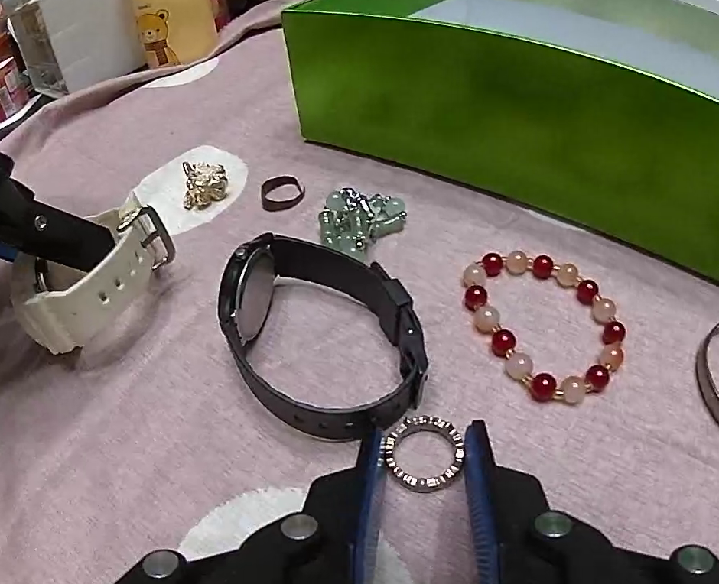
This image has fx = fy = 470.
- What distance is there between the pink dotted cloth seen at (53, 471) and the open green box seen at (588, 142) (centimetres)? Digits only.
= 22.5
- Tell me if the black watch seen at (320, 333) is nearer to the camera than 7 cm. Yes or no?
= no
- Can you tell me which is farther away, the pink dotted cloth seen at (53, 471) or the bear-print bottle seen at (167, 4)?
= bear-print bottle
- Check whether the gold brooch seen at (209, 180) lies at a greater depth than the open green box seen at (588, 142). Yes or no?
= yes
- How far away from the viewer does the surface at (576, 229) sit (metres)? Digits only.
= 0.179
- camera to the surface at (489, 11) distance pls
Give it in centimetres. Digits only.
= 31.4
